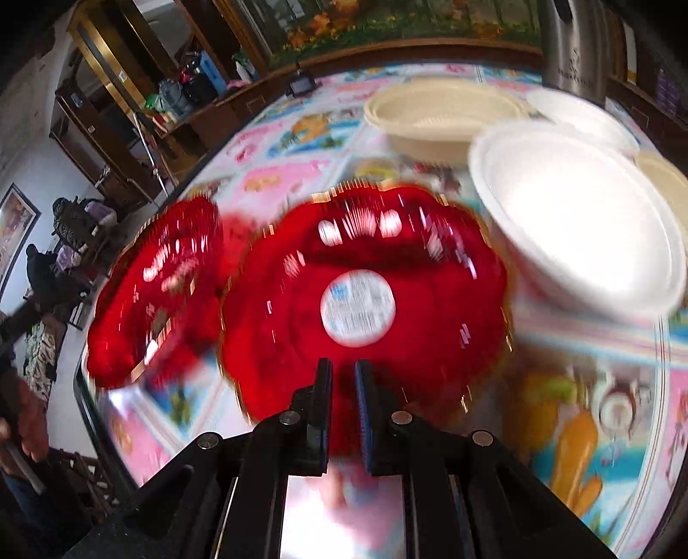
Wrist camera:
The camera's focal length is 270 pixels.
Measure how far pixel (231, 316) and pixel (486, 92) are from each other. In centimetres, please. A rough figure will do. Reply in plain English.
About 30 cm.
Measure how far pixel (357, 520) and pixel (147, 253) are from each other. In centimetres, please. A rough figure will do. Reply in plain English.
About 31 cm.
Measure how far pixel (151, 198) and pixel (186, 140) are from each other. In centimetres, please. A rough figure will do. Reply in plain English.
About 154 cm.
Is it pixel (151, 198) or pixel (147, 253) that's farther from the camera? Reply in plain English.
It would be pixel (151, 198).
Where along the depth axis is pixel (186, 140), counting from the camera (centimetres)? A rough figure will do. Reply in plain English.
155 cm.
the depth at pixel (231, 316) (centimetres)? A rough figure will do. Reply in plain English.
I'd say 15 cm.
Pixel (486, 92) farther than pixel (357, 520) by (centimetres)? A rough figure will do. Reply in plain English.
Roughly 8 cm farther from the camera.
